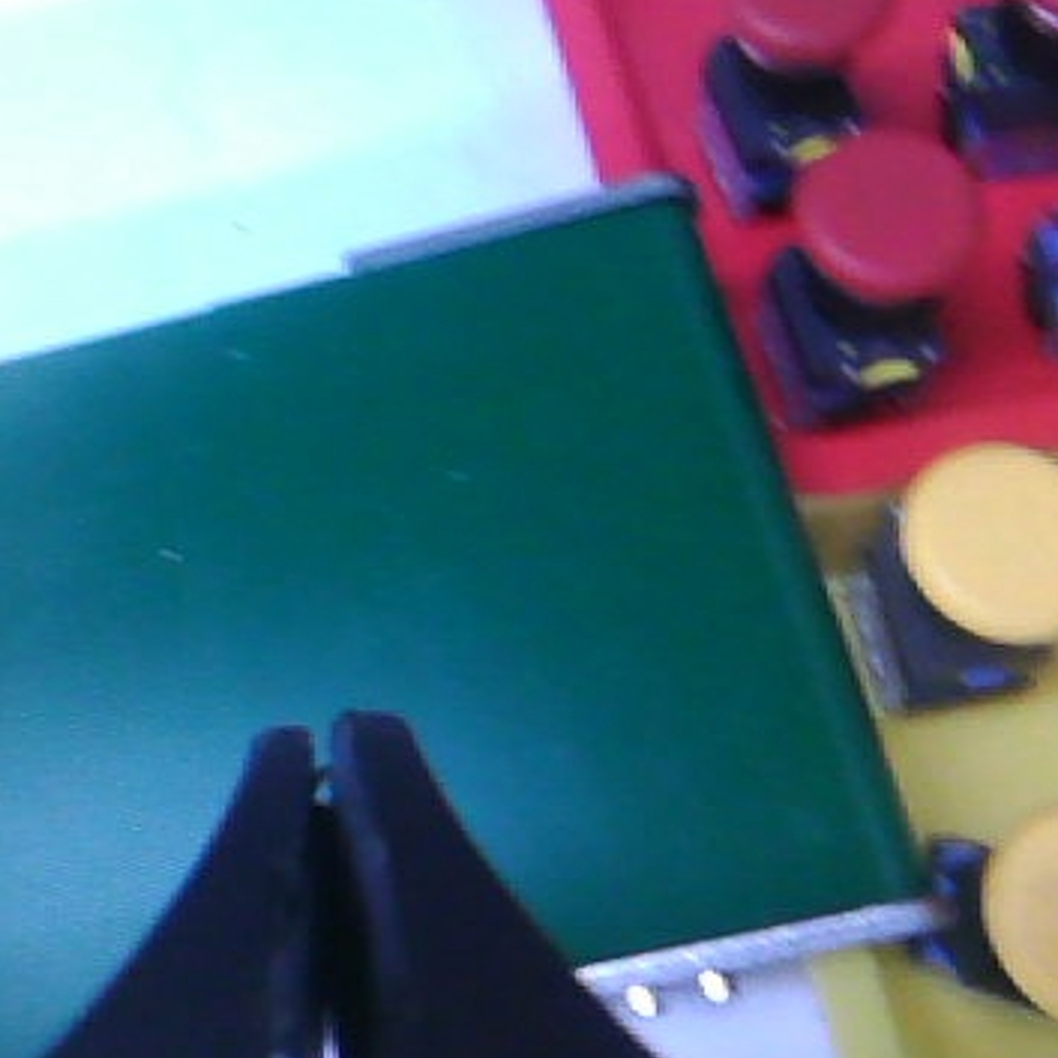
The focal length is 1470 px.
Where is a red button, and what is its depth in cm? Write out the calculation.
Pixel: (888, 208)
Opposite edges: (828, 157), (951, 280)
Apparent span = √((951 - 828)² + (280 - 157)²) = 174 px
Physical span ≈ 3.6 cm
Depth = focal length · physical span / apparent span = 1470 · 3.6 / 174 = 30.4 cm
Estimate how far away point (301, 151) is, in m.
0.423
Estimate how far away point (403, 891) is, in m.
0.086
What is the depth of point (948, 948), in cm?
30.0
